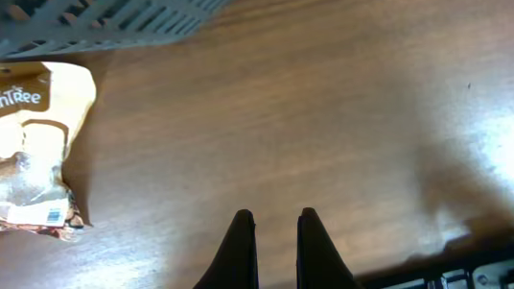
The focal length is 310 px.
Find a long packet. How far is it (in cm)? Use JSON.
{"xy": [38, 92], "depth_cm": 31.2}
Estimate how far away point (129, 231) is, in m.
0.370
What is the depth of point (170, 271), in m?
0.376
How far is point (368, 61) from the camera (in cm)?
33.7
